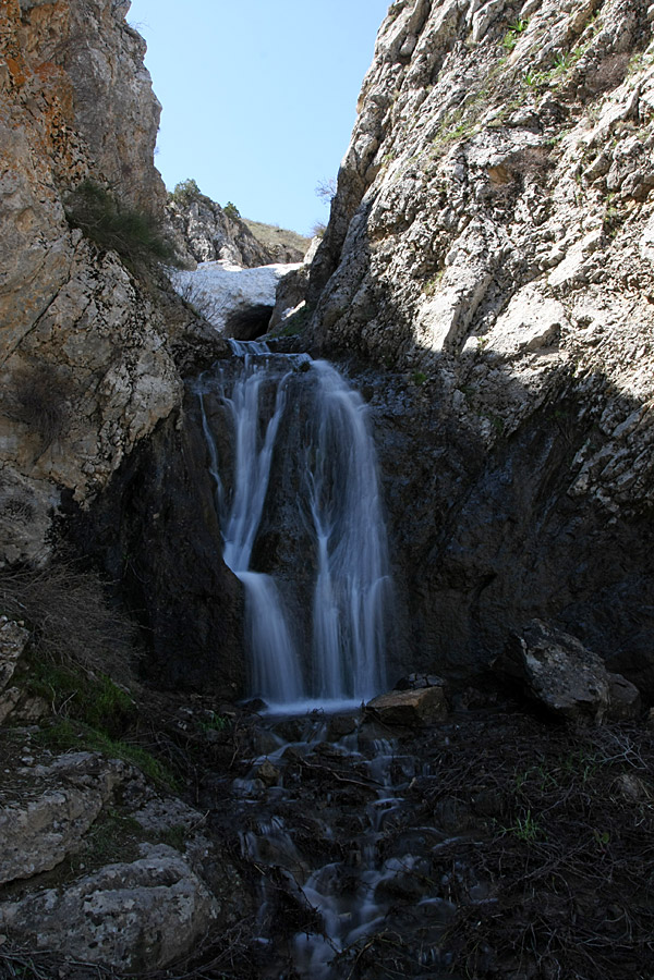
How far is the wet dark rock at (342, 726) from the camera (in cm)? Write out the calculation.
Opposite edges: (326, 725), (358, 725)
Actual span ≈ 32.7 cm
Span in pixels = 358 − 326 = 32 px
Focal length ≈ 660 px
Depth = focal length × actual span / span in pixels = 660 × 32.7 / 32 = 674.4 cm
